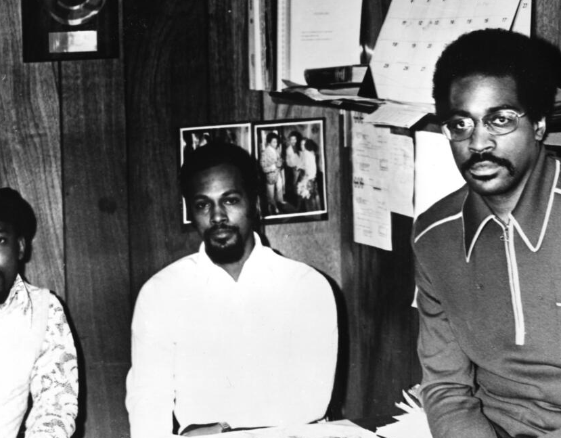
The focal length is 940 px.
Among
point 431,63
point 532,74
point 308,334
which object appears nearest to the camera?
point 532,74

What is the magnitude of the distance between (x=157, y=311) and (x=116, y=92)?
0.62 metres

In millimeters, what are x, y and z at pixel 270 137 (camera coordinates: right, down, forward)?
(-30, -244, 2808)

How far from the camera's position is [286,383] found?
263 cm

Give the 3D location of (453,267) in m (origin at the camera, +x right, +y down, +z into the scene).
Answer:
(0.33, 0.09, 1.82)

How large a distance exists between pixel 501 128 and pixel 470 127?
0.18 feet

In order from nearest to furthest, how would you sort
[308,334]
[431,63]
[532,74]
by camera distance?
1. [532,74]
2. [431,63]
3. [308,334]

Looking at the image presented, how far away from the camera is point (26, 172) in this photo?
254 cm

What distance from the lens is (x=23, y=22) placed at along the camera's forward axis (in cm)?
248

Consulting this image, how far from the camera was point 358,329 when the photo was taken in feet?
9.56

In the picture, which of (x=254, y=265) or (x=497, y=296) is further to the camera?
(x=254, y=265)

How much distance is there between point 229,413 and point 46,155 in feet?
2.83

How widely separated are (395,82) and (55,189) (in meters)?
0.96

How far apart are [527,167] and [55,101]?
1.36m

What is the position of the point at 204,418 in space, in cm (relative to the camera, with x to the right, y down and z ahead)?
(-21, 54, 255)

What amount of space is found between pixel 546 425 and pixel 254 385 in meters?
1.04

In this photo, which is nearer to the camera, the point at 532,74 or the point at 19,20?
the point at 532,74

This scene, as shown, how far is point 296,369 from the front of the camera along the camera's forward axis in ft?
8.68

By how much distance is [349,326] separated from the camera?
2931 mm

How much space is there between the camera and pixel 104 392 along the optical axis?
107 inches

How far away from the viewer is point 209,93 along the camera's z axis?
8.94 feet

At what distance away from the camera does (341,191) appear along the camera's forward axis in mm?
2908

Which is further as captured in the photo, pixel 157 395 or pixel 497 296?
pixel 157 395
